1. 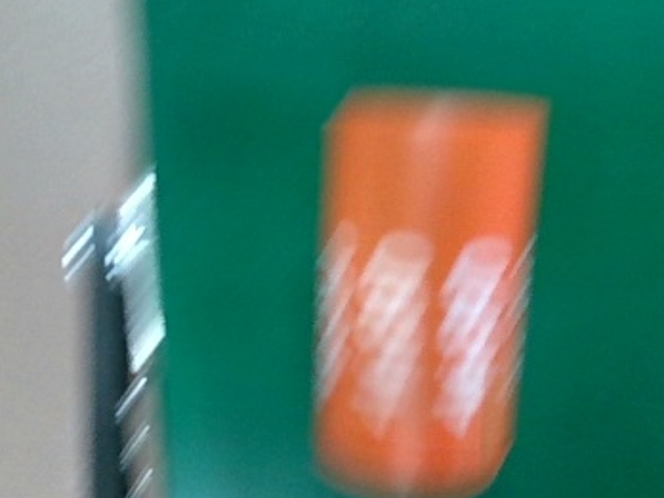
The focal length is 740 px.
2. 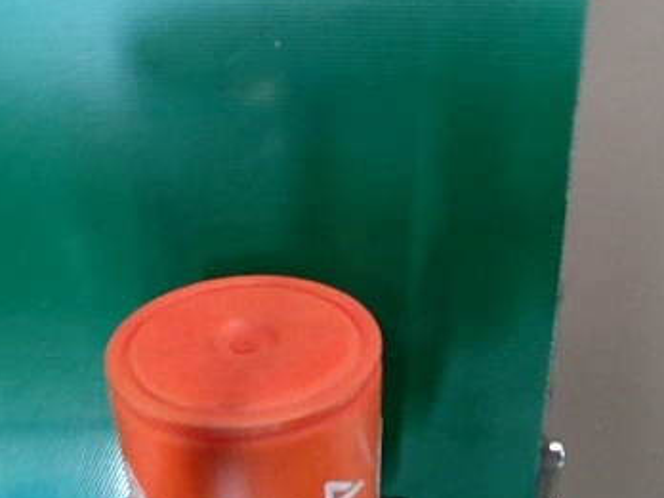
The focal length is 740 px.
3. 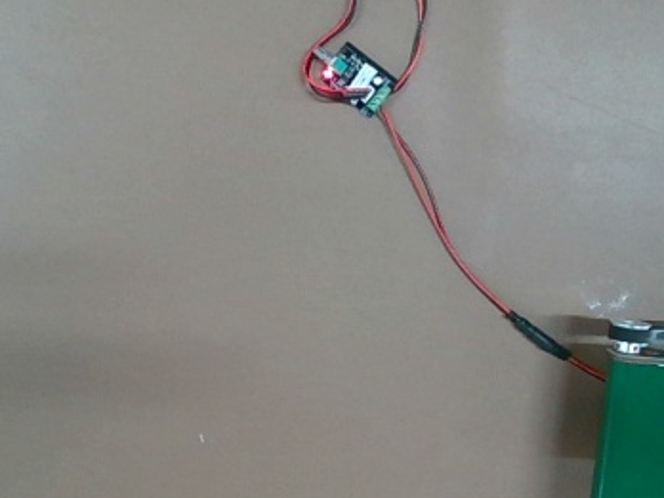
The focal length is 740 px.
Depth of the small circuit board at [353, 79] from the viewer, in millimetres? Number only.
553

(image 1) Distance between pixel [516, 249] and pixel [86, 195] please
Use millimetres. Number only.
148

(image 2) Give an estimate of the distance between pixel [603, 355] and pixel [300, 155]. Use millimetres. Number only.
146

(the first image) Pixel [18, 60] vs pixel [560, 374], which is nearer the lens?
pixel [560, 374]

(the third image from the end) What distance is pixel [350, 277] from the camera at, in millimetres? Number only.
185

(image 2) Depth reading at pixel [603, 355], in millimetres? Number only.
249

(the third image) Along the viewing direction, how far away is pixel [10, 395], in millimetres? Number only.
582

